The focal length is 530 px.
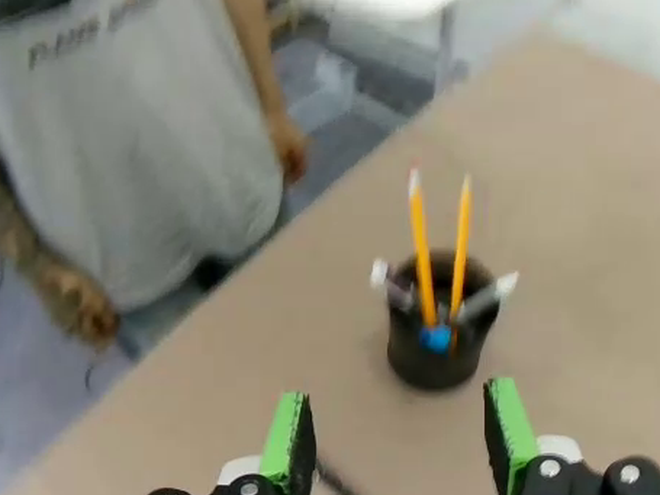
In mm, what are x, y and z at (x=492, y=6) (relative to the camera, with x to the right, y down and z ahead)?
(614, -947, 1839)

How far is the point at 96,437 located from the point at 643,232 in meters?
0.589

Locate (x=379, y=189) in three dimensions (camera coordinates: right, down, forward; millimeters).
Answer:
(53, -63, 566)

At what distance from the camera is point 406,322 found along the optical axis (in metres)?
0.378

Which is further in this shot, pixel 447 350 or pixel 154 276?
pixel 154 276

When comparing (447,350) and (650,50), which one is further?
(650,50)

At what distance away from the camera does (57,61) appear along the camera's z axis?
405 millimetres

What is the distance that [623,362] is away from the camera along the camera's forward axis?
0.420 meters

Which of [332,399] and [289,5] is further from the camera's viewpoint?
[289,5]

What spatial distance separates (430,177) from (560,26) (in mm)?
1517

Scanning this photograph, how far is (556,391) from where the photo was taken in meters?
0.411

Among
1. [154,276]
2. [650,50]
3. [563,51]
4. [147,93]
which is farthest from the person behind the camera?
[650,50]

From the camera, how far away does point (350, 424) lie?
41.3cm

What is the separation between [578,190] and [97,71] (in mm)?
514

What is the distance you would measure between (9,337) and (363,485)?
1575mm

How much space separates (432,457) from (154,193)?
385 millimetres

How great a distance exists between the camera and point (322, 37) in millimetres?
2459

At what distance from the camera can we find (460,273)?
377 mm

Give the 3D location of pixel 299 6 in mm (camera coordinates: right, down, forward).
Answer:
(-176, -1253, 2551)

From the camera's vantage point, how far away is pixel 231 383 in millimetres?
443

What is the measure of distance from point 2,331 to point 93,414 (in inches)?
55.81

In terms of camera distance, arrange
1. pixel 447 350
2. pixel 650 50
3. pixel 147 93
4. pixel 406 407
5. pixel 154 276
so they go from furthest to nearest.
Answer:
pixel 650 50, pixel 154 276, pixel 147 93, pixel 406 407, pixel 447 350

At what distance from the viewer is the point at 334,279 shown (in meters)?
0.501
